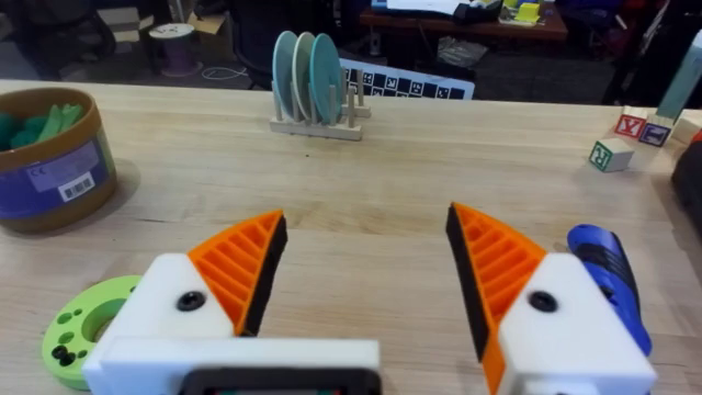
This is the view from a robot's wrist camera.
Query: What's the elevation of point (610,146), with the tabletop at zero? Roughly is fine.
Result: 1 inch
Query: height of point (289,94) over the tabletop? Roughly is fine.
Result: 2 inches
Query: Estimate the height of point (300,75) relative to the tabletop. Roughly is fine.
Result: 3 inches
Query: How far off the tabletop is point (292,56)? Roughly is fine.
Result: 4 inches
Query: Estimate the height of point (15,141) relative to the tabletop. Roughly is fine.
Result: 3 inches
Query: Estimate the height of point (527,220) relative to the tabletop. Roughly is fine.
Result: 0 inches
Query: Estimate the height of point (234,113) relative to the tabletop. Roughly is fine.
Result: 0 inches
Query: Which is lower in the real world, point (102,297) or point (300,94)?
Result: point (102,297)
